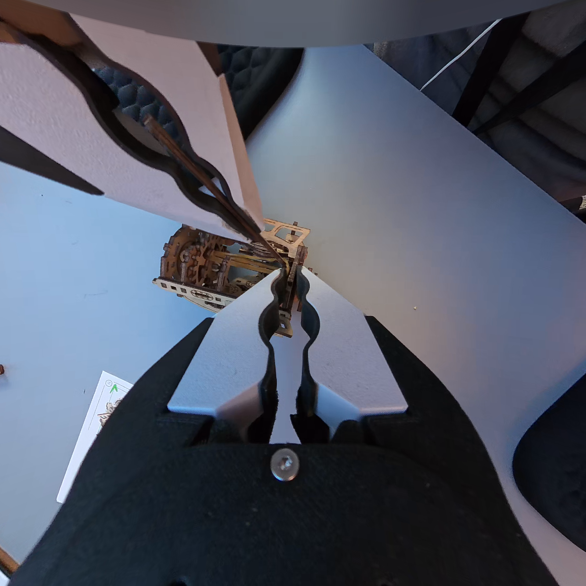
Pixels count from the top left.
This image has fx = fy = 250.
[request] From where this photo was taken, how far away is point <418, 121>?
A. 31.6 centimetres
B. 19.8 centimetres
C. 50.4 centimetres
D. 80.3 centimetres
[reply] B
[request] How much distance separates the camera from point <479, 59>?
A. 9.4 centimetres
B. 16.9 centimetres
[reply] B
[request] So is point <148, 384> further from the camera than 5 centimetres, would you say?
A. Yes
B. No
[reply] A
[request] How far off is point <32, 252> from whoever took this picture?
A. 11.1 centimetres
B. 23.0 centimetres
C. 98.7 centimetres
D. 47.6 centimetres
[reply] B
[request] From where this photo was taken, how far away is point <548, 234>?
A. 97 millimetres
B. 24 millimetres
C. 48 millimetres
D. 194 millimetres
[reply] D
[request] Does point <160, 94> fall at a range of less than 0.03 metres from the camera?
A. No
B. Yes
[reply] A
